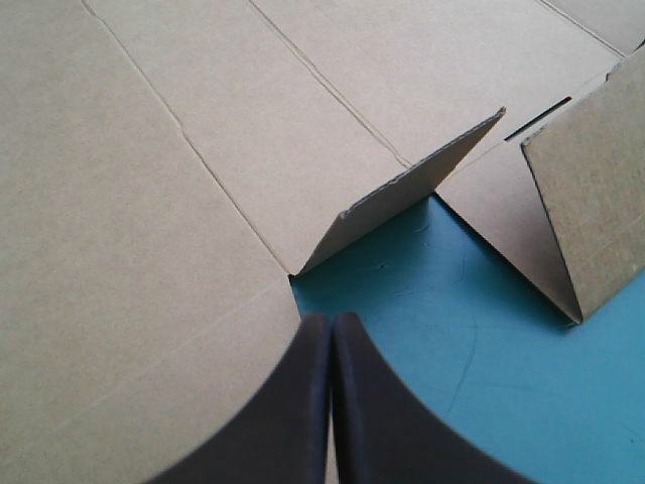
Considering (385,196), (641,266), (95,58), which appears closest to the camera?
(385,196)

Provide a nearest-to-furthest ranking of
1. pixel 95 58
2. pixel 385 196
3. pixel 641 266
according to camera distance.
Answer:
pixel 385 196 < pixel 641 266 < pixel 95 58

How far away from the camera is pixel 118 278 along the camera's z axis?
0.838 feet

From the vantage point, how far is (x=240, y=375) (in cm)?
23.4

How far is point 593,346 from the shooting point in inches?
9.72

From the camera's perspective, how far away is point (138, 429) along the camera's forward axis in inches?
8.73

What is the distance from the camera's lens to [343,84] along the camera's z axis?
0.33 metres

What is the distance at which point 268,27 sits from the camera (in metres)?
0.35

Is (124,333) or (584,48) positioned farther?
(584,48)

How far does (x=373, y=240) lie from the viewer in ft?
0.89

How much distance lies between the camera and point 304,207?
0.28 m

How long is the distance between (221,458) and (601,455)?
22.2 centimetres

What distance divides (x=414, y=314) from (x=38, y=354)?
0.18m

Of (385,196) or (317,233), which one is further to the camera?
(317,233)

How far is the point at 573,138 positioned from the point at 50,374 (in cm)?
26.2

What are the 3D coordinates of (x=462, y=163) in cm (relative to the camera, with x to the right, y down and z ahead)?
(8.4, -3.3, 29.8)

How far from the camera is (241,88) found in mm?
323

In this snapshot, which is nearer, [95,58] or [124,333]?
[124,333]

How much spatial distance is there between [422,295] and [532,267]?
0.06 m

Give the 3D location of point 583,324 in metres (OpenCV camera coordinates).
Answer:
(0.131, 0.053, 0.252)

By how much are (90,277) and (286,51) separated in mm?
192

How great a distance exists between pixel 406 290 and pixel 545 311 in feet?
0.23

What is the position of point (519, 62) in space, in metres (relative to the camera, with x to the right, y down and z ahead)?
(0.135, -0.106, 0.342)
